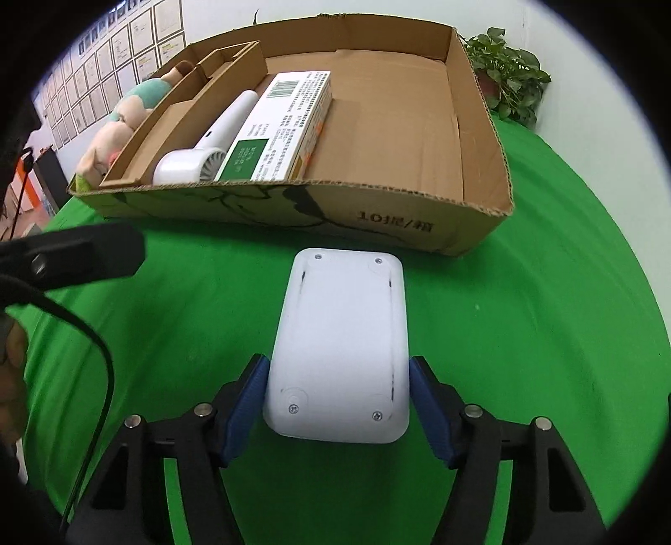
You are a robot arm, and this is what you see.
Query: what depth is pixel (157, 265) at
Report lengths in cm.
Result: 17.6
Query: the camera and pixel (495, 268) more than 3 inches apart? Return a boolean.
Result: True
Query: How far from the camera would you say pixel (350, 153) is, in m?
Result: 0.202
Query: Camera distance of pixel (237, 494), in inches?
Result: 3.6
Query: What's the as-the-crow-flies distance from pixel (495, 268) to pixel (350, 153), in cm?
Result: 15.3
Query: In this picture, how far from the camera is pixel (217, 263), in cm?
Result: 17.4
